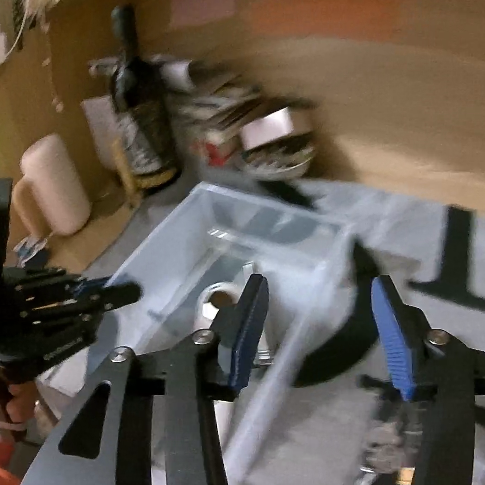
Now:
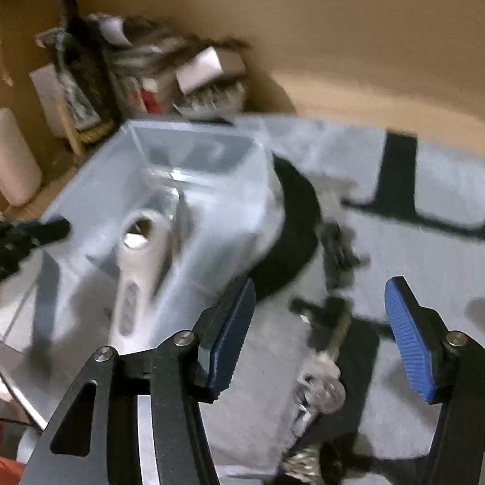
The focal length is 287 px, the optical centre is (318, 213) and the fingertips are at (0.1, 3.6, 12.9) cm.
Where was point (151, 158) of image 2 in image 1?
[216, 220]
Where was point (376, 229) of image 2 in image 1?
[436, 309]
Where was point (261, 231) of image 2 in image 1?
[330, 308]
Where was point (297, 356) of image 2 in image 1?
[363, 426]
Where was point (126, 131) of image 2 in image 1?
[194, 192]
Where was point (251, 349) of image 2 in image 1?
[322, 420]
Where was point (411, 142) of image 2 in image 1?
[469, 218]
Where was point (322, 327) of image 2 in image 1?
[387, 401]
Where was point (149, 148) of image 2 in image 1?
[216, 211]
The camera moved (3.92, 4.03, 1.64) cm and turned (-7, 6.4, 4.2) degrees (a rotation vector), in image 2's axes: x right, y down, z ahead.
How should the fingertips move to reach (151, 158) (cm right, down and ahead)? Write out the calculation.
Match in image 1: (216, 220)
Lens distortion: too large to triangulate
Depth ≈ 26.7 cm
Right of the camera ≈ -18.1 cm
Down from the camera ≈ -6.0 cm
From the fingertips = (right, down, depth) - fingertips = (-18.1, -6.0, 26.7) - (0.1, 3.6, 12.9) = (-18.2, -9.6, 13.8) cm
Is that point where the fingertips would close? no
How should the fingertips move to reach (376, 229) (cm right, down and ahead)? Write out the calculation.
Match in image 1: (436, 309)
Lens distortion: too large to triangulate
Depth ≈ 25.3 cm
Right of the camera = (x - centre x) · depth / focal length = (376 - 318) · 25.3 / 287 = 5.1 cm
Down from the camera = (y - centre y) · depth / focal length = (229 - 213) · 25.3 / 287 = 1.4 cm
From the fingertips = (right, down, depth) - fingertips = (5.1, 1.4, 25.3) - (0.1, 3.6, 12.9) = (5.0, -2.2, 12.4) cm
Is that point where the fingertips would close? no
